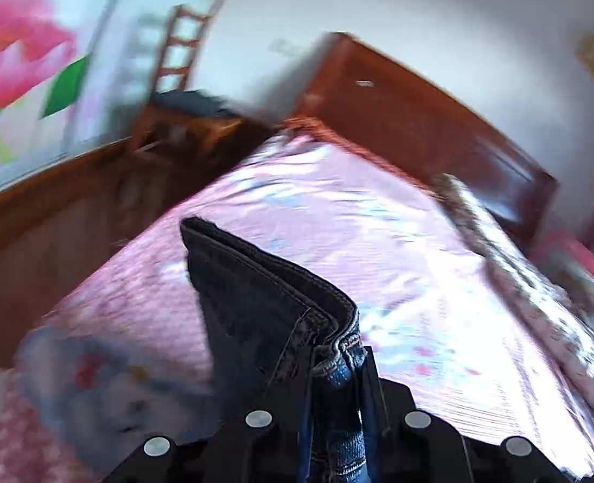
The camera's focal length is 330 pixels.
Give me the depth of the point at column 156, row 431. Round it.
19cm
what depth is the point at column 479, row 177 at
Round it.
185cm
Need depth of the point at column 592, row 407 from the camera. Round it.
52cm
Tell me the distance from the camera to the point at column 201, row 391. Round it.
24cm
